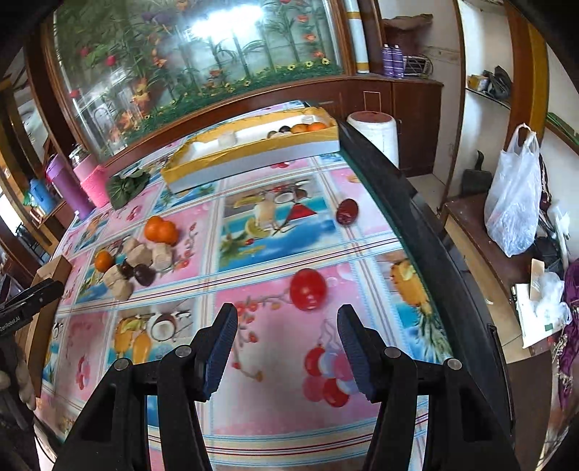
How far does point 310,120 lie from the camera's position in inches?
15.65

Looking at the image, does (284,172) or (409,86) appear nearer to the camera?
(284,172)

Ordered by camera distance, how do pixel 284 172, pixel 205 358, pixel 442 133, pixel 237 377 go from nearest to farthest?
pixel 205 358 < pixel 237 377 < pixel 284 172 < pixel 442 133

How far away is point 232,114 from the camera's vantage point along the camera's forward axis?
3.520 feet

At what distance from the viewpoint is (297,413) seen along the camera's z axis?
4.58 inches

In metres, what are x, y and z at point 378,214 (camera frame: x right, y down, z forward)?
(0.096, -0.036, 0.214)

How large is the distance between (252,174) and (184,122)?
1.101m

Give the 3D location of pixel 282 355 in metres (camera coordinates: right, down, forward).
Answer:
(-0.002, 0.076, 0.148)

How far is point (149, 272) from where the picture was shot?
22.1 centimetres

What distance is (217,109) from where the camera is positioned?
1034 mm

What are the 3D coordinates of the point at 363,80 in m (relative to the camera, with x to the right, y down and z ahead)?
(0.451, -0.981, 0.955)

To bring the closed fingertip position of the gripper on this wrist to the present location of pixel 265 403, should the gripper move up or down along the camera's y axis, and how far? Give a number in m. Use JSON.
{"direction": "down", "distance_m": 0.068}

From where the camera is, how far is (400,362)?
0.218 feet

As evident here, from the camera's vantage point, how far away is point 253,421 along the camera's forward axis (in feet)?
0.383

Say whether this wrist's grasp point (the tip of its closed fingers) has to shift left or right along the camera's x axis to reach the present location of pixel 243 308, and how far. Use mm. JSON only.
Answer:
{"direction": "left", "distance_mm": 37}

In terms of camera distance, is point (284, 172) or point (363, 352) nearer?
point (363, 352)

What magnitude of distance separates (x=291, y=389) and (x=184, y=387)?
0.317ft

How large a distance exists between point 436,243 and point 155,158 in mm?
659

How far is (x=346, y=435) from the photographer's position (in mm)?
99

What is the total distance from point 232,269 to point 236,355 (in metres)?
0.085

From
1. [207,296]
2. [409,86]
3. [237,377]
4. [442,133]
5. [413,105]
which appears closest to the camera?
[237,377]

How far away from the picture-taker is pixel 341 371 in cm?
13.0

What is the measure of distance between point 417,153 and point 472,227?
882 millimetres

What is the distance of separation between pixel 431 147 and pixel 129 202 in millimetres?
1705

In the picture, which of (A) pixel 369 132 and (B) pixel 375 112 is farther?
(B) pixel 375 112

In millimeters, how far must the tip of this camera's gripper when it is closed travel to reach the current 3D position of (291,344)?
40

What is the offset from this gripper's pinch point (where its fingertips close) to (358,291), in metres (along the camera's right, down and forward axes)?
(0.056, -0.004, 0.038)
